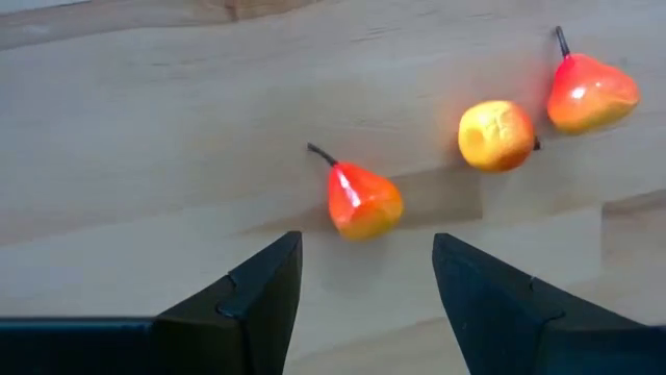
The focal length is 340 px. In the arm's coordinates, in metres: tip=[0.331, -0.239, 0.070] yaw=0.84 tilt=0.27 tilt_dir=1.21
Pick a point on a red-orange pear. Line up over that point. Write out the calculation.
Red-orange pear: at (362, 201)
Where the gripper would land: (341, 219)
Gap right in the image ≈ 0.008 m
Gap up in the image ≈ 0.007 m
Image right, in the arm's axes = (cos(yaw), sin(yaw)) = (cos(0.84), sin(0.84)) = (0.667, 0.745)
Image up, in the arm's axes = (-sin(yaw), cos(yaw)) = (-0.745, 0.667)
Move = gap right * image right + gap up * image up = 0.008 * (0.667, 0.745) + 0.007 * (-0.745, 0.667) = (0.000, 0.011) m
New position = tip + move = (0.331, -0.239) + (0.000, 0.011) = (0.331, -0.228) m
Length of the move = sqrt(0.000^2 + 0.011^2) = 0.011 m
Already lined up (within 0.02 m)? 0.011 < 0.02, so yes
